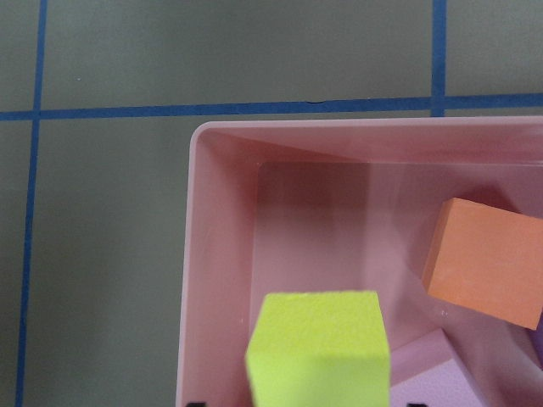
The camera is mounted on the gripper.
- the spot at (x=103, y=97) camera depth: 39.4 centimeters
- Distance (the spot at (x=87, y=154), the spot at (x=305, y=177)): 22.8 centimeters
- viewer distance to the spot at (x=529, y=103): 28.4 centimeters
